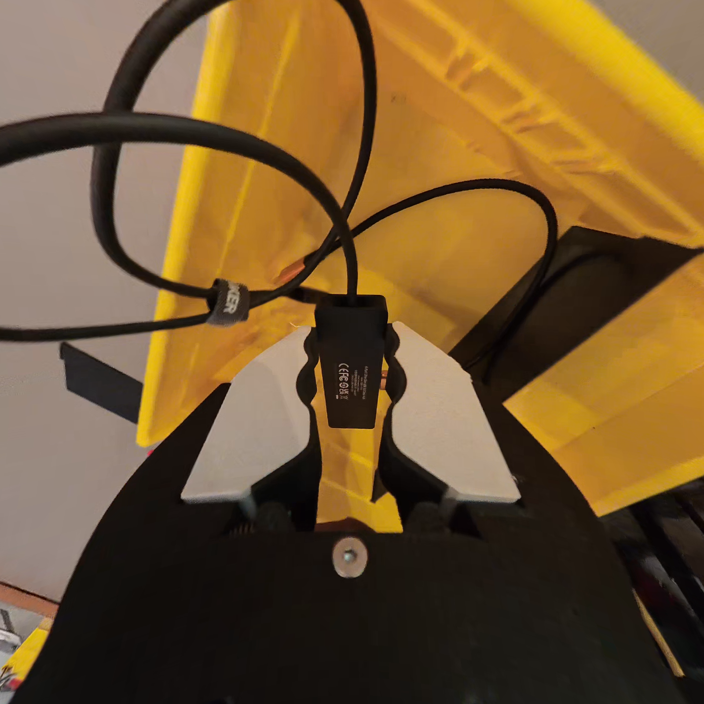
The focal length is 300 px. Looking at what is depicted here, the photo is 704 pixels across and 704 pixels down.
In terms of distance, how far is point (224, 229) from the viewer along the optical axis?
10.7 cm

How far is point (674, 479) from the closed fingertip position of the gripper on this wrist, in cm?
22.0

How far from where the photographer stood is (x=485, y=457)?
0.227 feet

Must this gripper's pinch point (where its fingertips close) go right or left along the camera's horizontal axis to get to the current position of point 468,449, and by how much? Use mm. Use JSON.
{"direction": "right", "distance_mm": 28}

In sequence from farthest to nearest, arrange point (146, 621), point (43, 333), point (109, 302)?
point (109, 302)
point (43, 333)
point (146, 621)

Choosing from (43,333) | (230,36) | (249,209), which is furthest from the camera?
(249,209)

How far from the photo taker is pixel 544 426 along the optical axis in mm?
232

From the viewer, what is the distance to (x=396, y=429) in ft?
0.251

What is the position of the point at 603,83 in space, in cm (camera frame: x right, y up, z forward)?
(5.3, 5.6, 6.2)

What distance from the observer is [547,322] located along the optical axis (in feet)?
0.456

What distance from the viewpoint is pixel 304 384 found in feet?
0.318

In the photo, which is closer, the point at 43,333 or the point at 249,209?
the point at 43,333

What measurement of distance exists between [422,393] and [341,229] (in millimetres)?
56

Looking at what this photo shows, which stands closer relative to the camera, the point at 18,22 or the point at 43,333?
the point at 43,333

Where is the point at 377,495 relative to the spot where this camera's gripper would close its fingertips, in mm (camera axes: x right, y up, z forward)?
(17, -106, 54)

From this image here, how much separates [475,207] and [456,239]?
0.061 ft

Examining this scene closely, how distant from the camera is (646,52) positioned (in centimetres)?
12.3

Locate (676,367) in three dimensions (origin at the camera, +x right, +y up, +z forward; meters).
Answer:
(0.208, -0.010, 0.189)

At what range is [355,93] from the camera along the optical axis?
0.450 ft

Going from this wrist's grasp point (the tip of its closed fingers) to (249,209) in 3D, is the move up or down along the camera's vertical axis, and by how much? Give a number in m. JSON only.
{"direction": "up", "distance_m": 0.045}

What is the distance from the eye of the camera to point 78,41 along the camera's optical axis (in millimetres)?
151

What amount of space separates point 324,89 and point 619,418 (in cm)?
27.0

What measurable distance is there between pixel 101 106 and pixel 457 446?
0.800ft

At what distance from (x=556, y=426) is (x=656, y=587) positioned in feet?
5.417

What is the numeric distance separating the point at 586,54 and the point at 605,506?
0.255 m

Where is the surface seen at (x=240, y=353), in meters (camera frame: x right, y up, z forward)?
(-0.084, -0.001, 0.223)

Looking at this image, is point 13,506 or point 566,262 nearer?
point 566,262
